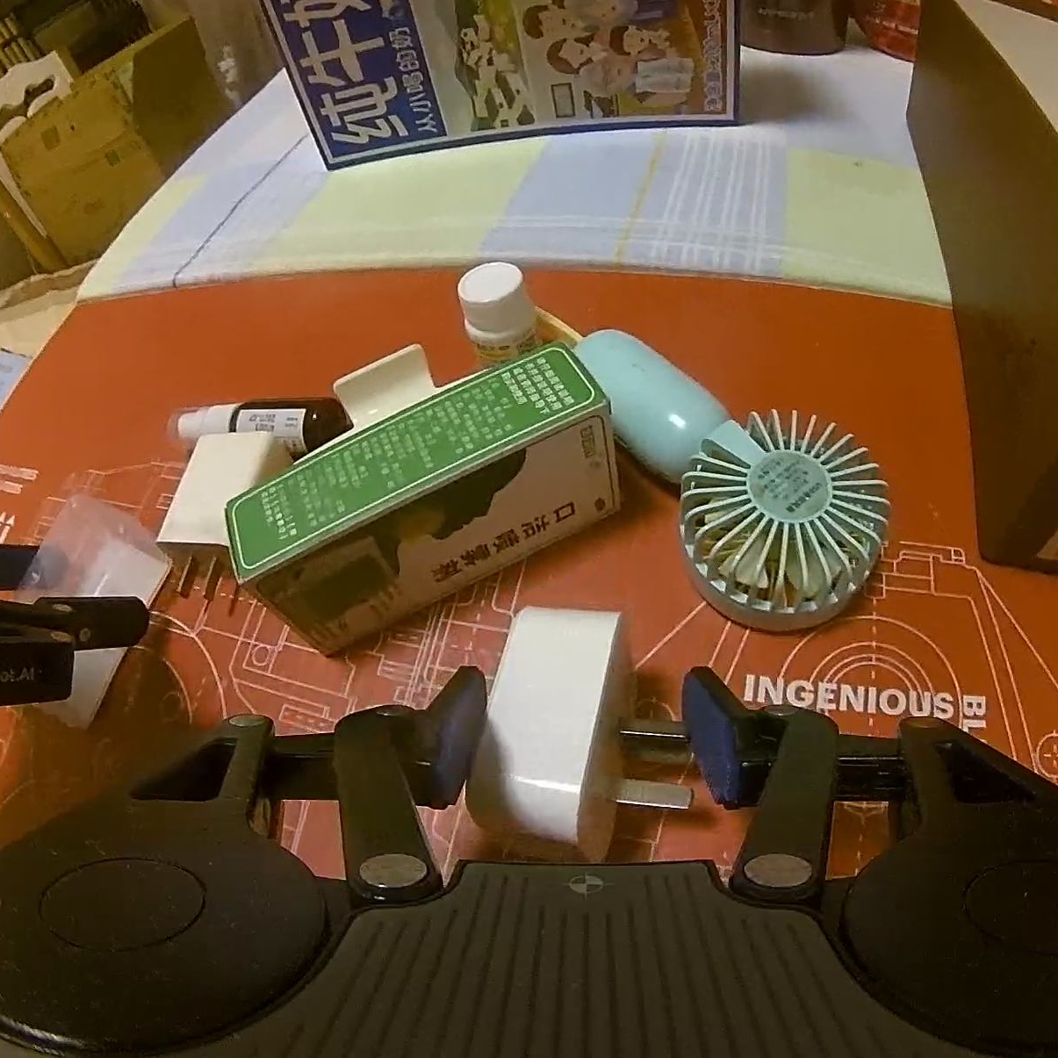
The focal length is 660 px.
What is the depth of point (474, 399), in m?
0.182
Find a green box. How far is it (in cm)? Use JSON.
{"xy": [429, 462], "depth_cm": 17.2}
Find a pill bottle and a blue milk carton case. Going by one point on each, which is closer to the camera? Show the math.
Pill bottle: pixel (493, 303), depth ~ 22.3 cm
Blue milk carton case: pixel (498, 32), depth ~ 29.7 cm
Comparison: 22.3 < 29.7
Closer to the camera: pill bottle
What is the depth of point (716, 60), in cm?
30.9
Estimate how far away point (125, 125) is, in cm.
75.2
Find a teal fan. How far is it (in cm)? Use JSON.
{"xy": [779, 521], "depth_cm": 17.5}
